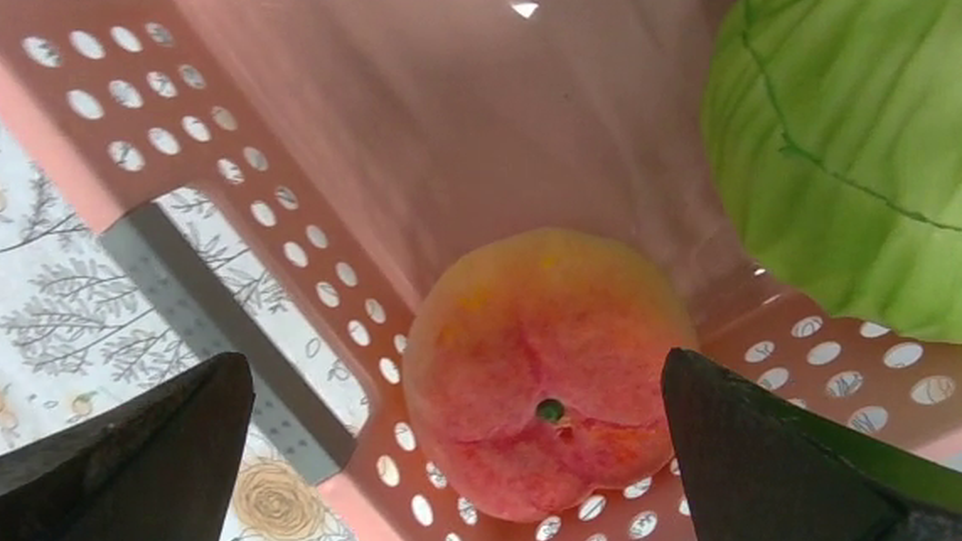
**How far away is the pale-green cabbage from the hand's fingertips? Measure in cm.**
Roughly 10 cm.

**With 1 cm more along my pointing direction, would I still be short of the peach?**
Yes.

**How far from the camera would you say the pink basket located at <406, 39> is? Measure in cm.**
Depth: 22 cm.

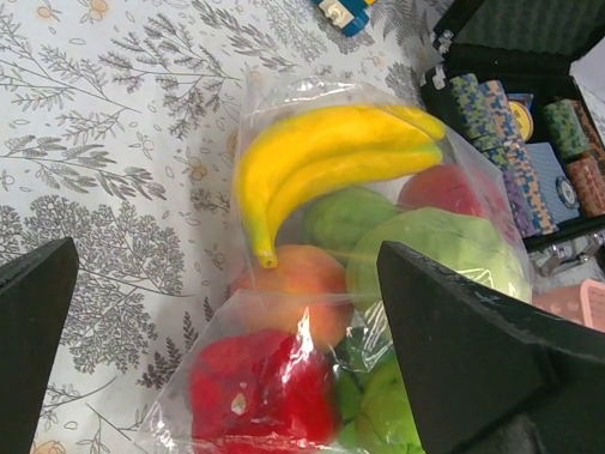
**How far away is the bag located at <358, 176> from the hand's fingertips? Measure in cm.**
Roughly 23 cm.

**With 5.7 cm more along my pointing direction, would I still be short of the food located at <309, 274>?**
Yes.

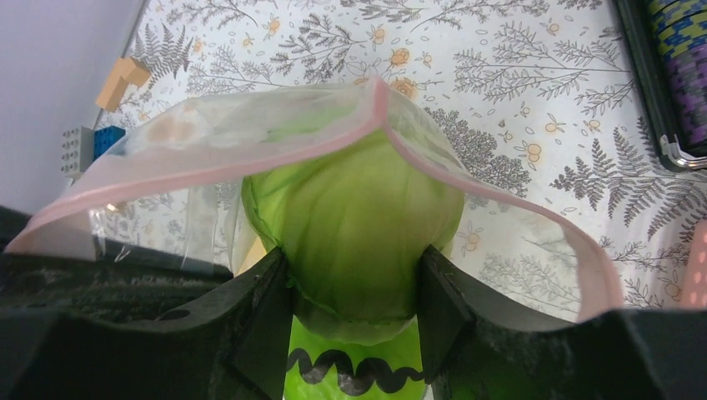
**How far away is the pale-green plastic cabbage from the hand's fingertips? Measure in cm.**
Roughly 4 cm.

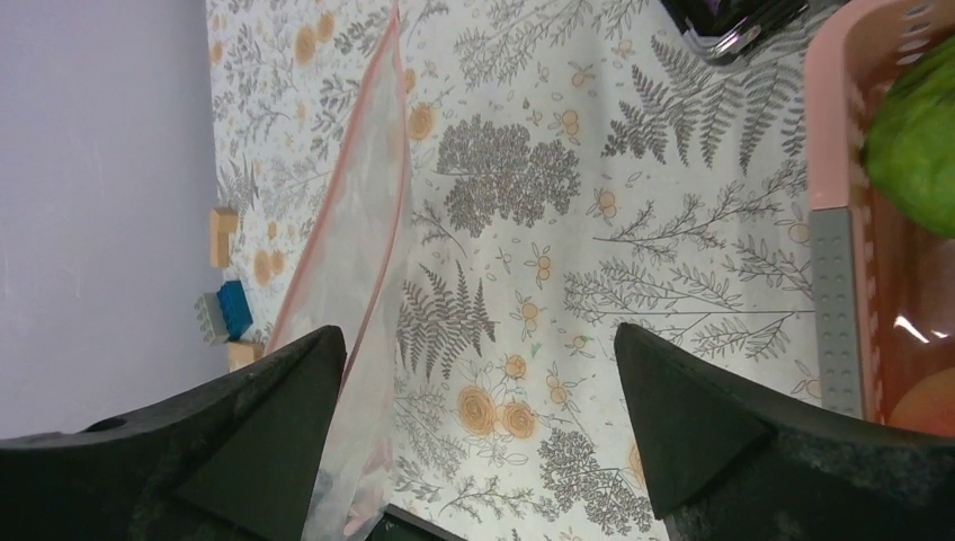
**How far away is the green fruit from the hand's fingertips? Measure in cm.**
Roughly 15 cm.

